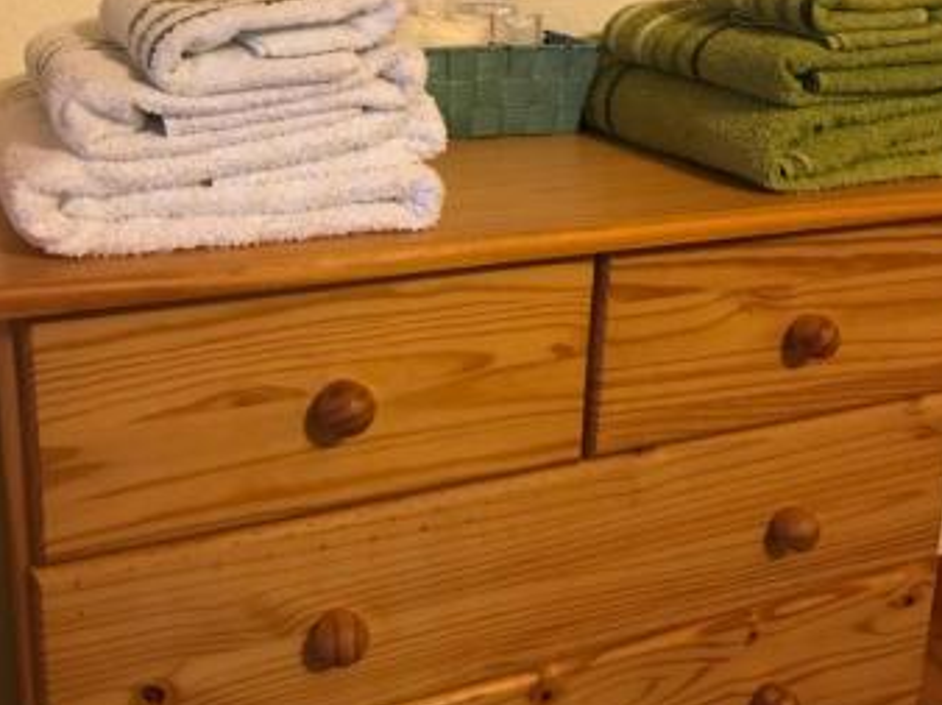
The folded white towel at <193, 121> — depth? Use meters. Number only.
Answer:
1.407
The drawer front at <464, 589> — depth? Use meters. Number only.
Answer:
1.544
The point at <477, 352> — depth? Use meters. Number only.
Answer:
1.494
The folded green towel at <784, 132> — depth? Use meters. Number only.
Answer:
1.610
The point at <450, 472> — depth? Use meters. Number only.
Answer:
1.515
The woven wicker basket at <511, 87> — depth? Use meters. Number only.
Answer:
1.784
